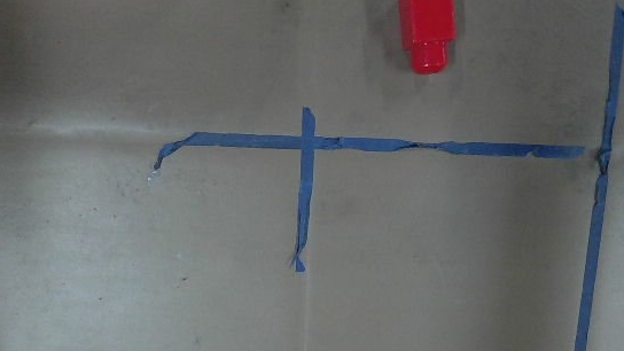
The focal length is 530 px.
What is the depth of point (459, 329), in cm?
44.6
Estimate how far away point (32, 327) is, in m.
0.427
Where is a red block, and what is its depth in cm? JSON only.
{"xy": [428, 28], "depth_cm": 37.3}
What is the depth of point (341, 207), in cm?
42.3
